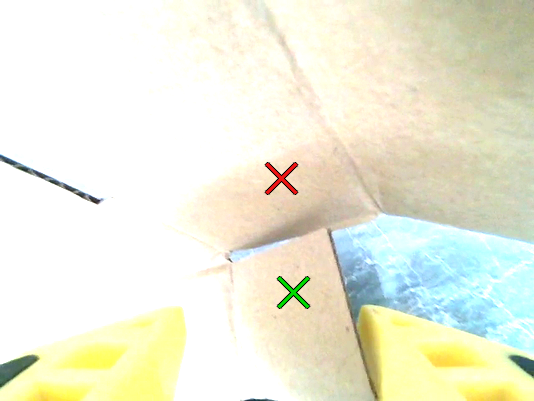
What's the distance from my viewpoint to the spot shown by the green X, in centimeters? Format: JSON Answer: {"estimate_cm": 9.9}
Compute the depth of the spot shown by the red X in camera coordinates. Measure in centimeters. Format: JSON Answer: {"estimate_cm": 8.3}
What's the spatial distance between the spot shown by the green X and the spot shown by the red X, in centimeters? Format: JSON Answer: {"estimate_cm": 3.7}
